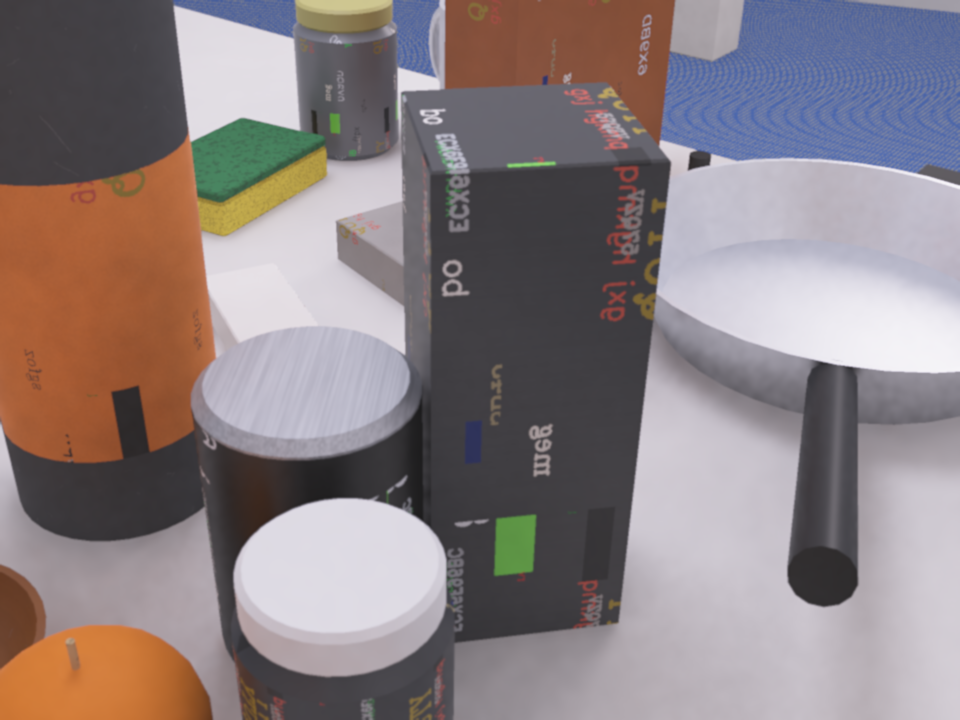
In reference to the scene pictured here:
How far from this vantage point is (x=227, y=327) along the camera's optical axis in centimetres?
57.8

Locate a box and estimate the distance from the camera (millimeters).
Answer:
(530, 341), 361 millimeters

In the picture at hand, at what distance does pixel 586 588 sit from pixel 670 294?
26.1 centimetres

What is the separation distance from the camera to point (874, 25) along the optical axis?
3.369m

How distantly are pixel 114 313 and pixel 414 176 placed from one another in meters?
0.131

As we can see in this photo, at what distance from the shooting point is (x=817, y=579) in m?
0.366

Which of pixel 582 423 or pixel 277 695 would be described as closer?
pixel 277 695

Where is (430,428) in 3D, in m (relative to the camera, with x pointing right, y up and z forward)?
(-0.016, -0.022, 0.373)

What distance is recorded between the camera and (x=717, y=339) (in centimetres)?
54.2

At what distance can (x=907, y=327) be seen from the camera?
0.620 m

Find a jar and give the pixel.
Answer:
[347, 75]

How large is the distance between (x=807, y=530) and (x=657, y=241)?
107 millimetres

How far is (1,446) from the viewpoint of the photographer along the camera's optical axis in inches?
20.55

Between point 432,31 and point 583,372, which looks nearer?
point 583,372

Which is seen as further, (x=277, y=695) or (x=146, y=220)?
(x=146, y=220)

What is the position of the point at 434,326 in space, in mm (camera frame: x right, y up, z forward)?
(-14, 10, 352)

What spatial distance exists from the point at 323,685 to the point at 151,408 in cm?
18.8

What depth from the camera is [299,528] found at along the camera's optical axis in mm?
317

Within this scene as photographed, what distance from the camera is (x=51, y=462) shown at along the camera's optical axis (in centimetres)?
45.0
